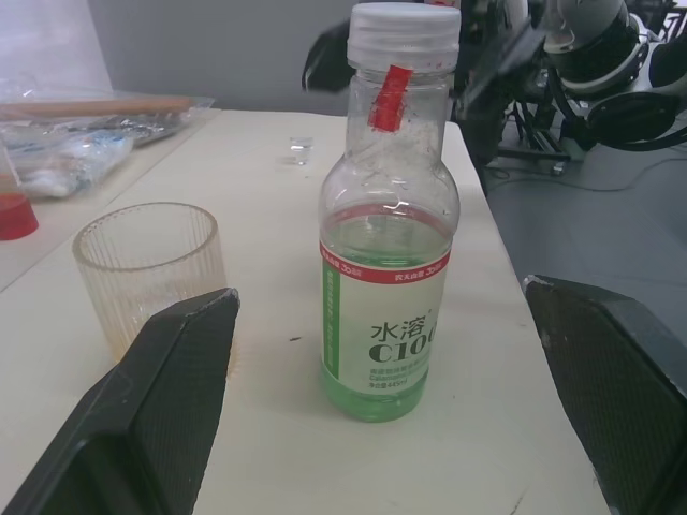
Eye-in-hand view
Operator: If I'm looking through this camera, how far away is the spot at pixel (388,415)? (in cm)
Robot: Around 21.8 cm.
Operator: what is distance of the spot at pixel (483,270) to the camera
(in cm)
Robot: Around 34.2 cm.
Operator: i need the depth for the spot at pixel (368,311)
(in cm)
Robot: Around 18.1 cm.
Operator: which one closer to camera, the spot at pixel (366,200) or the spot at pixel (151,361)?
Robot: The spot at pixel (151,361).
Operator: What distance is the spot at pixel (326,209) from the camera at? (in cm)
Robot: Around 17.1 cm.
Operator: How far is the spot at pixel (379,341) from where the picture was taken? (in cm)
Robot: Around 18.9 cm.
